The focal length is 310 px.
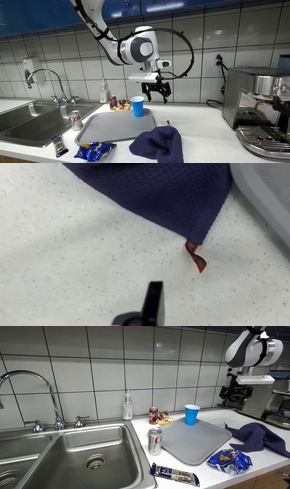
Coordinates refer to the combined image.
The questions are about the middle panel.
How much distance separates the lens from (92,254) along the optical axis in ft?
1.152

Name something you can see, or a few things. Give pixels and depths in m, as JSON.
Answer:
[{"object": "navy towel", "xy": [156, 171], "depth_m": 0.274}]

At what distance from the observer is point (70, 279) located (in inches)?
14.58

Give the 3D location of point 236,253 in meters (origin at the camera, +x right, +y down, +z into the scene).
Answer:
(0.098, 0.010, 0.322)

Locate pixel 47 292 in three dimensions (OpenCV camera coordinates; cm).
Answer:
(-11.4, 5.7, 38.5)

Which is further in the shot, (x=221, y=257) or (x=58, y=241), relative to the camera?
(x=58, y=241)

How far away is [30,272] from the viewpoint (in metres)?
0.375

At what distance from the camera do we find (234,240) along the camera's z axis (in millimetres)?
316

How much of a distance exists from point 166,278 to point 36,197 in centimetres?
15.8

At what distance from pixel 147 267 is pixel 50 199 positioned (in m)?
0.121

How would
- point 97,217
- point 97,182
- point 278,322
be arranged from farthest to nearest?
point 278,322 > point 97,217 > point 97,182

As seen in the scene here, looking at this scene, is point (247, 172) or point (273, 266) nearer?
point (247, 172)

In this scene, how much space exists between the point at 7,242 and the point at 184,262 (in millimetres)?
193

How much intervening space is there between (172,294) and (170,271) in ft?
0.104

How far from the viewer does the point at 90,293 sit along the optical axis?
1.232 ft

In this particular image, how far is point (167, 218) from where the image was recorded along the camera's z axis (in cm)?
31.3

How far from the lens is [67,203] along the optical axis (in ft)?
1.078

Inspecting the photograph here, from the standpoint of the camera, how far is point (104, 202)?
0.322 m
